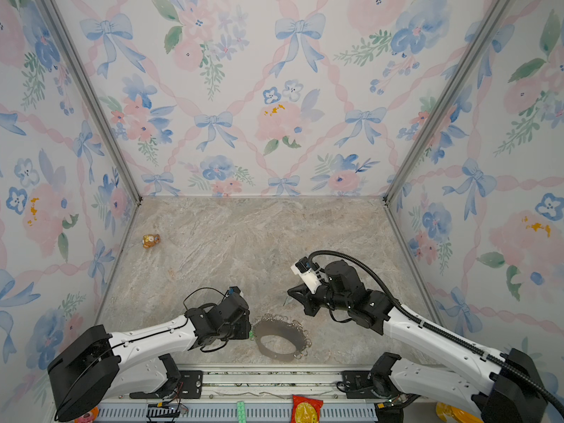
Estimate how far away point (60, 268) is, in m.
0.745
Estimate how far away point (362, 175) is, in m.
1.191
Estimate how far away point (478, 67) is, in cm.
79.3
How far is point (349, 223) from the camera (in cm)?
114.6
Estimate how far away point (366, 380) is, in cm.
76.0
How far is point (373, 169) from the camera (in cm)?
114.9
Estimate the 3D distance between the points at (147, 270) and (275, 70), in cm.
83.1
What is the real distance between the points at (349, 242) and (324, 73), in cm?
63.1
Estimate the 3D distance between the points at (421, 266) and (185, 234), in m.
0.974
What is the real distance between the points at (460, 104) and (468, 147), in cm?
15.1
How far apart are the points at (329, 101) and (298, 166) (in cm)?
28.8
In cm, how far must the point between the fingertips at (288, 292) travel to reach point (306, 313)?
9.7
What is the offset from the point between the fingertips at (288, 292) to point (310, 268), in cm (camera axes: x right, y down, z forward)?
4.2, -8.7, -10.0
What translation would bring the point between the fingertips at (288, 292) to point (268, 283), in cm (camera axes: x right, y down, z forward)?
-4.4, 1.5, 17.9
